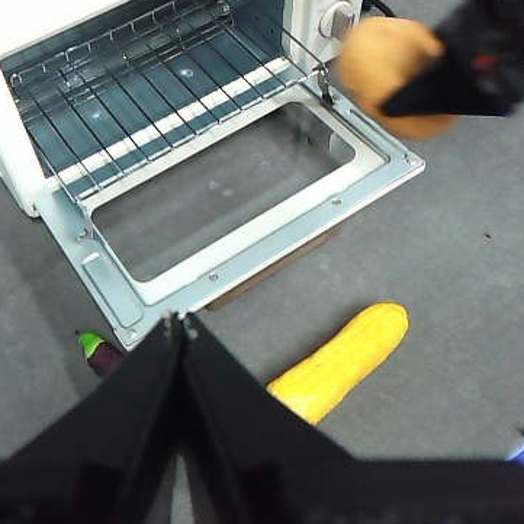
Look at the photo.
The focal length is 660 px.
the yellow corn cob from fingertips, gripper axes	right by 0.092 m, down by 0.206 m and forward by 0.275 m
